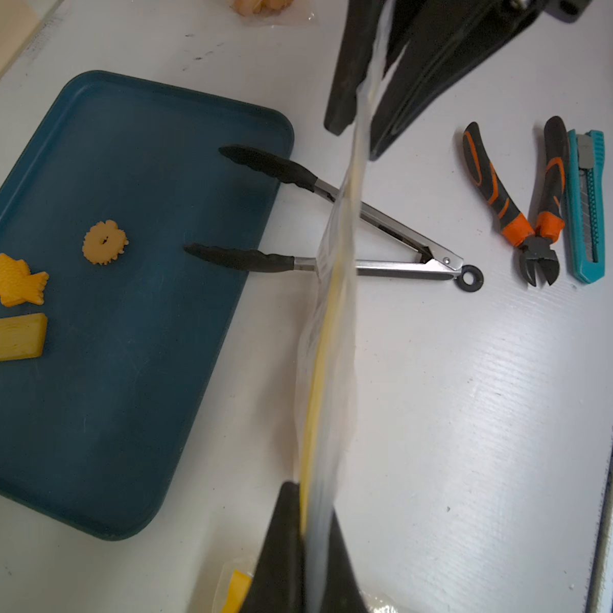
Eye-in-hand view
If you tore the picture into two strips with a vertical tear separating the turquoise utility knife at column 587, row 149 from the orange fish-shaped cookie at column 8, row 279, which strip would the orange fish-shaped cookie at column 8, row 279 be on, the left or right strip?
Answer: left
When the turquoise utility knife at column 587, row 149 is pulled away from the orange frilled round cookie at column 103, row 243, which side of the turquoise utility knife at column 587, row 149 goes last, right or left?
Answer: left
Switching this landscape shot to portrait by rotating it 90 degrees to the left, is the orange frilled round cookie at column 103, row 243 below or above the orange fish-shaped cookie at column 8, row 279?
Answer: above
